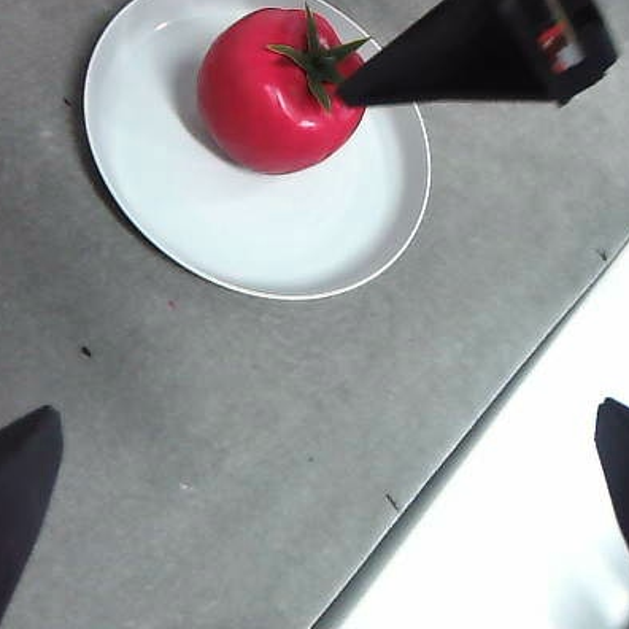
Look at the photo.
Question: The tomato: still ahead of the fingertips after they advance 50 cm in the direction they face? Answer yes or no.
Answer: No.

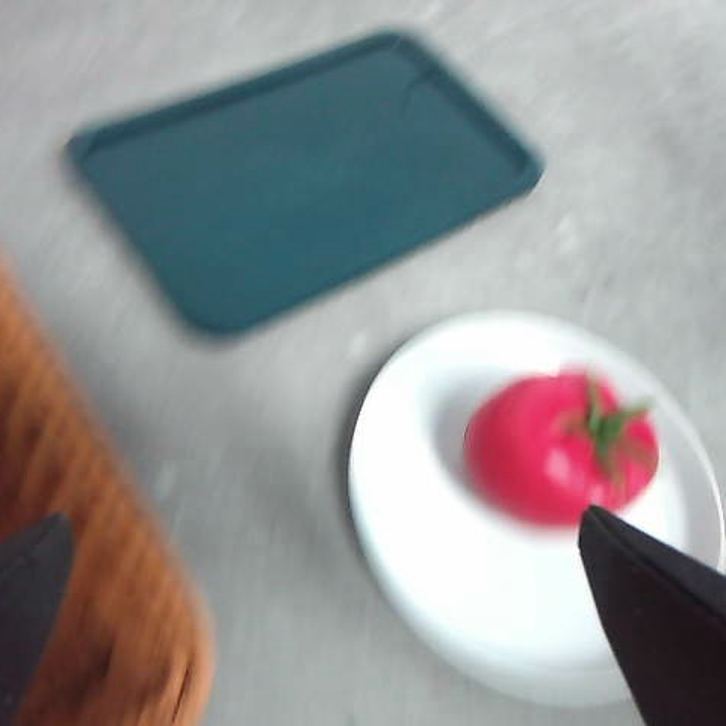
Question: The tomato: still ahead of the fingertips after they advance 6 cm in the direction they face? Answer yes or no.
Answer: Yes.

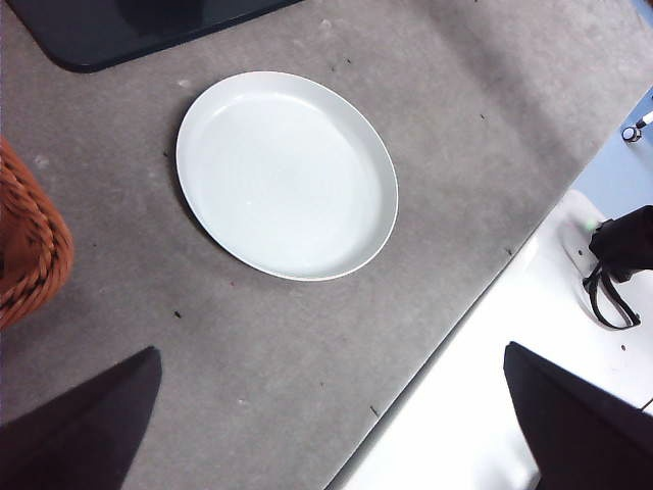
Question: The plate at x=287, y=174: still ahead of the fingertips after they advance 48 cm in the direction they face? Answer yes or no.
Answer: No.

